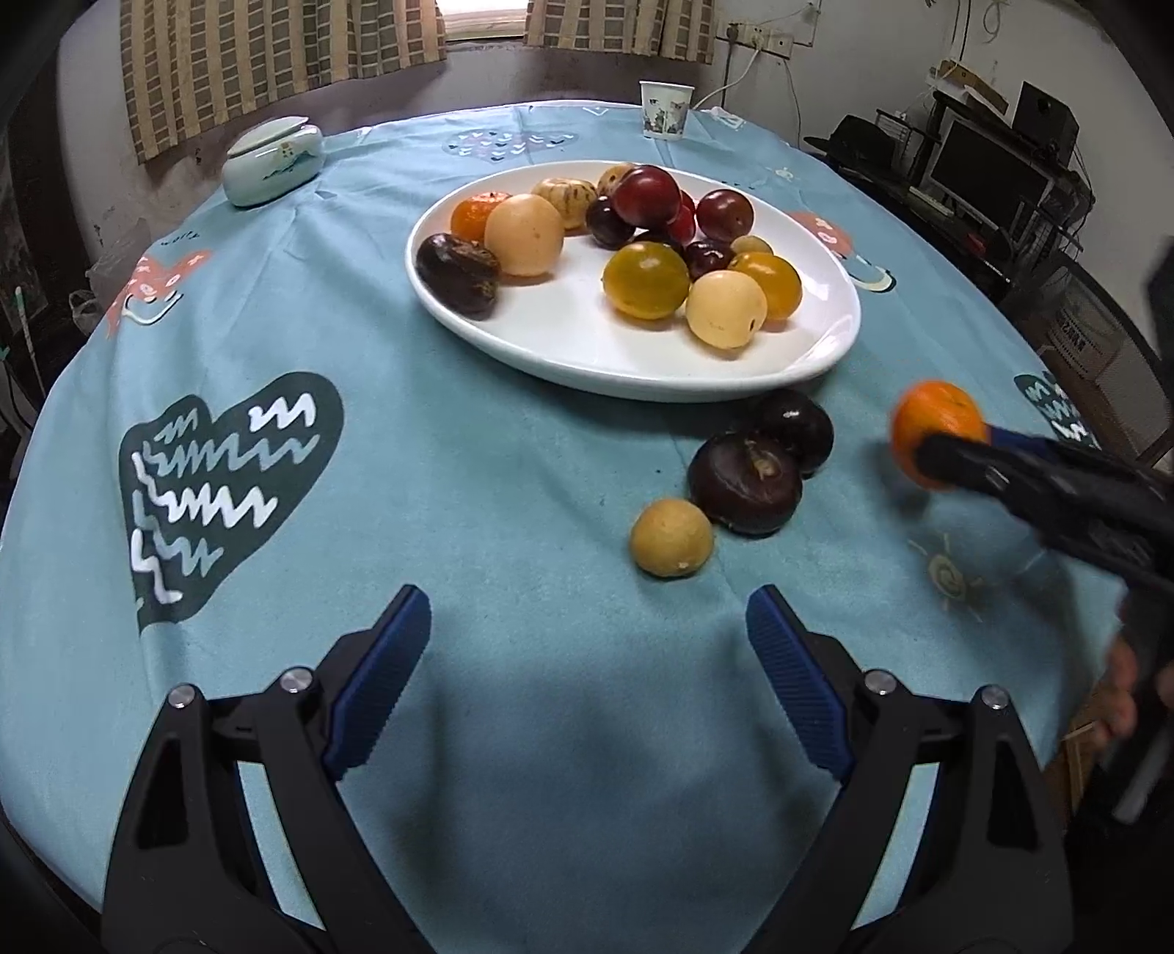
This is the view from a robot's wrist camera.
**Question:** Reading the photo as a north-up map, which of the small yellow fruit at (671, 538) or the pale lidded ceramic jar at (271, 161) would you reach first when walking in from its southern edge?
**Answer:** the small yellow fruit

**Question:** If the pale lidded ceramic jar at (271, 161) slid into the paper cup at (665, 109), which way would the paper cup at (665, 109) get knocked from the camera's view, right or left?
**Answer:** right

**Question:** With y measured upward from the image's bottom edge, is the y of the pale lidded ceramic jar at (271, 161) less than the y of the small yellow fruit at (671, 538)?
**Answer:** no

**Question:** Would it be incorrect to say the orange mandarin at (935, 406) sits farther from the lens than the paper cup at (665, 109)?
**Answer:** yes

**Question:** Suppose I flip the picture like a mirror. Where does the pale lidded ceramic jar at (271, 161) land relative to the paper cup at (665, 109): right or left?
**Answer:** right

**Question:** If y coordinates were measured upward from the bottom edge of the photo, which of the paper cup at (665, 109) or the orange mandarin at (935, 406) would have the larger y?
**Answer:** the paper cup

